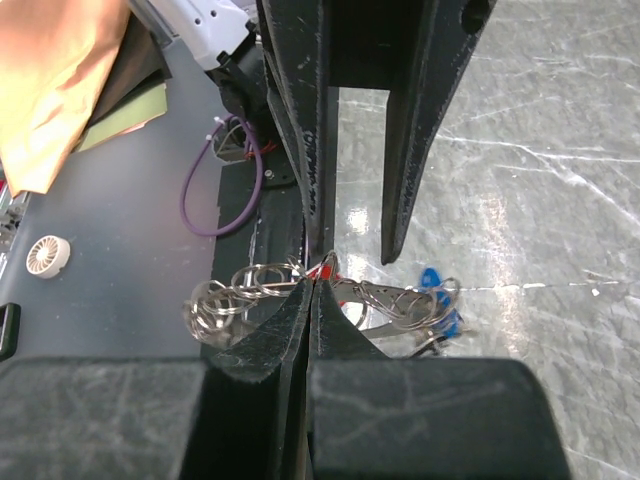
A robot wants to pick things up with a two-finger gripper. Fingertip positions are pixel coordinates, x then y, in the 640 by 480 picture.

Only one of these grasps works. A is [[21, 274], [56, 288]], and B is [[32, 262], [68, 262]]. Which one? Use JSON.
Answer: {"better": "B", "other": "slips"}

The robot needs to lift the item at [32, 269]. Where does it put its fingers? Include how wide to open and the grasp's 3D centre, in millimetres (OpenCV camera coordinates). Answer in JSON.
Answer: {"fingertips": [[37, 282], [66, 234]], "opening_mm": 80, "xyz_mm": [-410, 30, 579]}

